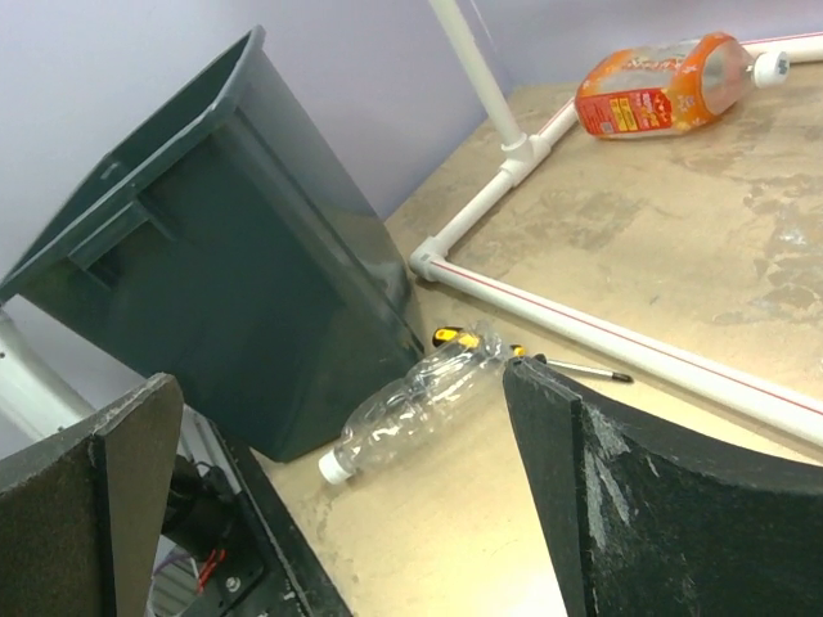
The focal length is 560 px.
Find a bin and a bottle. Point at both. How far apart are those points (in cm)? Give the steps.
Bin: pixel (215, 260), depth ≈ 42.1 cm
Bottle: pixel (472, 369), depth ≈ 47.8 cm
Difference across the image ≈ 22.6 cm
Depth difference = 47.8 - 42.1 = 5.7 cm
Straight-line distance = √(difference across the image² + depth difference²) = √(22.6² + 5.7²) = 23.3 cm
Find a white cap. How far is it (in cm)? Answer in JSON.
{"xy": [770, 63], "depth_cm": 48.5}
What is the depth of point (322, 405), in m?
0.52
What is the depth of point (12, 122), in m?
0.68
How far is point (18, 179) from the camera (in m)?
0.70
